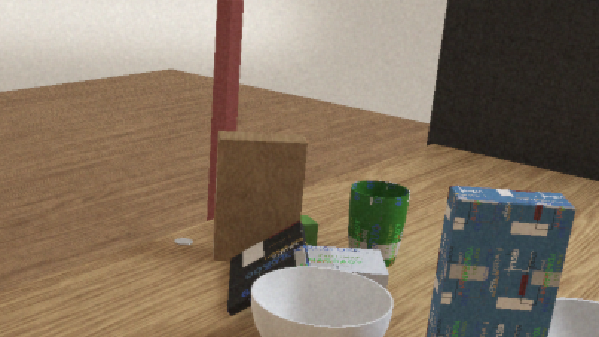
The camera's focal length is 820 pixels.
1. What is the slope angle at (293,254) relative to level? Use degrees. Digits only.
35
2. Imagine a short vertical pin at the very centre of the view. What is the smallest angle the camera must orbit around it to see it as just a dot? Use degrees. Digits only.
74
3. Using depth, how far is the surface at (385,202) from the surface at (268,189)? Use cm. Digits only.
11.7
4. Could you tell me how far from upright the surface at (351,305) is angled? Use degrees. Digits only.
24
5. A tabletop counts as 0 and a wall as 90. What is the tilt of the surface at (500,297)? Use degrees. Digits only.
90
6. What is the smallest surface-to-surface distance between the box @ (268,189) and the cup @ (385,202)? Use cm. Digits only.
5.2
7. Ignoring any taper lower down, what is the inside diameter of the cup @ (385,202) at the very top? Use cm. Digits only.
5.8
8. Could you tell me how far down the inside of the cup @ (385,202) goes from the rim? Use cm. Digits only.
7.5
